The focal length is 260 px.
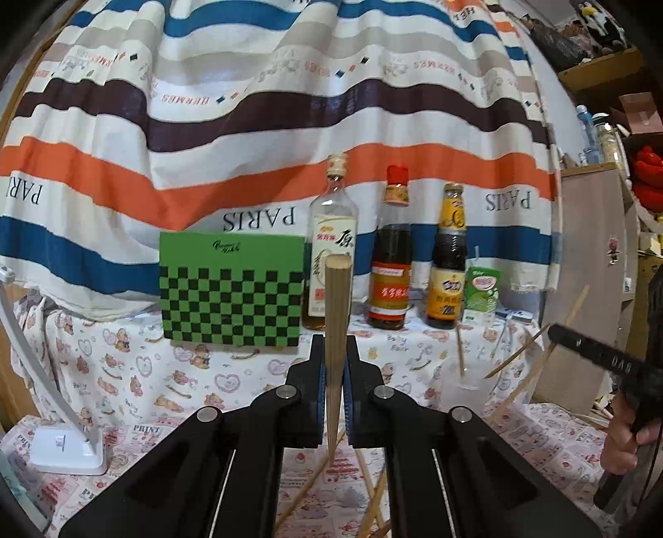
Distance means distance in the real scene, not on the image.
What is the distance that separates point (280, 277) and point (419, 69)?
450 millimetres

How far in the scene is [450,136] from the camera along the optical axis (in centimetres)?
36.3

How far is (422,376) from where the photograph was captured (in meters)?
0.372

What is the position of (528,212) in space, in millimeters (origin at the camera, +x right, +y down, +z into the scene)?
(352, -114, 341)

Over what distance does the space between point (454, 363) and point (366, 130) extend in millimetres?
408

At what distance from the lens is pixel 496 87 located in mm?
329

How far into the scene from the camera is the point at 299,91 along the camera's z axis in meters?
0.312

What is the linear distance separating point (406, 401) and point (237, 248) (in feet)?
0.795

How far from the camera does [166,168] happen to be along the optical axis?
29.3 centimetres

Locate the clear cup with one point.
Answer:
[463, 387]

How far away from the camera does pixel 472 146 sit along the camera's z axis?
38.8 cm

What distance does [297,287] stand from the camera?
28.6cm

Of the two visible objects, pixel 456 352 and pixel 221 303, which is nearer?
pixel 221 303

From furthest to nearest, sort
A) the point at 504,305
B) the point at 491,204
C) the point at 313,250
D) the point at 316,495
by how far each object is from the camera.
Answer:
the point at 504,305 > the point at 491,204 > the point at 313,250 > the point at 316,495

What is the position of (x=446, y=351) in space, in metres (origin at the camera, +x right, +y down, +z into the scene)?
(0.190, 0.122, 0.372)

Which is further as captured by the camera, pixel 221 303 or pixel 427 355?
pixel 427 355

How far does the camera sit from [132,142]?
24.0 centimetres

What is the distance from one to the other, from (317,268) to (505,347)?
15.96 inches
